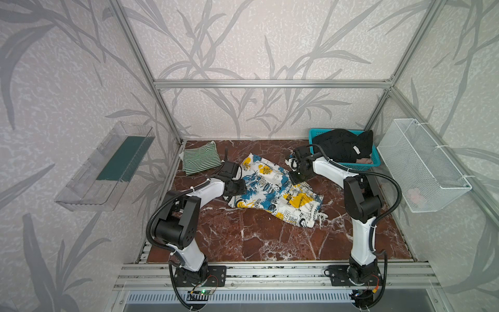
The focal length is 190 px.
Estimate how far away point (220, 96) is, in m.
1.043
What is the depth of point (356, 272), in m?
0.659
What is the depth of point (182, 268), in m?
0.644
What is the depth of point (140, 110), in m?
0.899
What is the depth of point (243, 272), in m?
0.768
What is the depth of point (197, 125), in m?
1.199
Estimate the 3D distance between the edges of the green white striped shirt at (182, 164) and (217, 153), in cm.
20.3
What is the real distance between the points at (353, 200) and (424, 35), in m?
0.782
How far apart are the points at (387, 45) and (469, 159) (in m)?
0.568
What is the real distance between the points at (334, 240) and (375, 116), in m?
0.743
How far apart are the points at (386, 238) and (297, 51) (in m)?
0.933
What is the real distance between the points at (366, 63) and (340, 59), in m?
0.133
